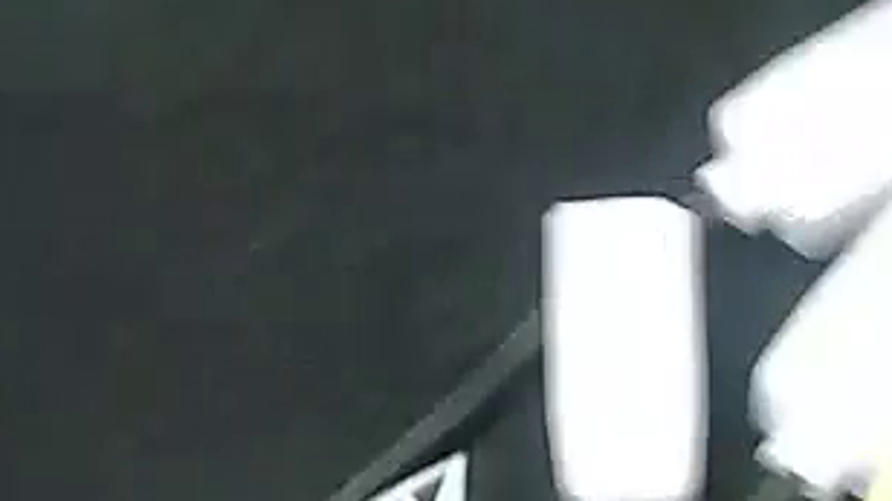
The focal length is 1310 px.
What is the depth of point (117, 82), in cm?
27.3
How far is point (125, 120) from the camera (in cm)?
26.9
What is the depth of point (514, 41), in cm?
27.1
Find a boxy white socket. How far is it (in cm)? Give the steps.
Location: (624, 346)
Endpoints: (545, 383), (708, 383)
Apparent size = 708 − 545 = 163 px
Actual size ≈ 2.6 cm
Distance = focal length × actual size / apparent size = 1310 × 2.6 / 163 = 20.9 cm
